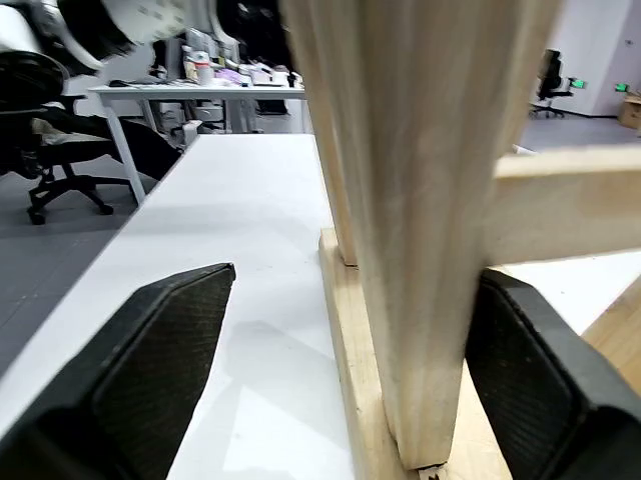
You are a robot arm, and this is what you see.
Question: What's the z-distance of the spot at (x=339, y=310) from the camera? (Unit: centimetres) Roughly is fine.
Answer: About 19 cm.

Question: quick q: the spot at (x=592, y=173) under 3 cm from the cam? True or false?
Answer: False

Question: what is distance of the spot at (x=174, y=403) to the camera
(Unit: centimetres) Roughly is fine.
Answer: It's 7 cm away.

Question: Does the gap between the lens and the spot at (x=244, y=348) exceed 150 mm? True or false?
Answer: True

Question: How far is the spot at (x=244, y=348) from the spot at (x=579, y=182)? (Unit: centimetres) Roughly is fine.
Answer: My estimate is 19 cm.

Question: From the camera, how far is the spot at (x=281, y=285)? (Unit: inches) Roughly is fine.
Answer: Maybe 10 in.

